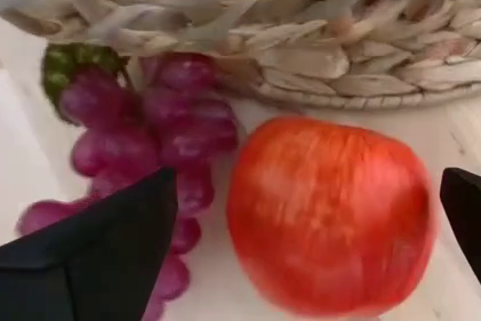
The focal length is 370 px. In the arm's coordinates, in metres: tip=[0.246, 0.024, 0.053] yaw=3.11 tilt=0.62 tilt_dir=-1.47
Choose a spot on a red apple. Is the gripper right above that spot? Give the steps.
Red apple: at (328, 211)
Spot straight below the gripper: (316, 180)
Gap right in the picture ≈ 0.003 m
Gap up in the picture ≈ -0.009 m
Picture right, in the arm's axes = (cos(yaw), sin(yaw)) = (cos(3.11), sin(3.11)) = (-1.000, 0.032)
Picture up, in the arm's axes = (-sin(yaw), cos(yaw)) = (-0.032, -1.000)
Move = gap right × picture right + gap up × picture up = 0.003 × (-1.000, 0.032) + (-0.009) × (-0.032, -1.000) = (-0.003, 0.009) m
New position = tip + move = (0.246, 0.024) + (-0.003, 0.009) = (0.243, 0.033) m
Distance to move = √((-0.003)² + 0.009²) = 0.009 m
Lined up (within 0.02 m)? 0.009 < 0.02, so yes
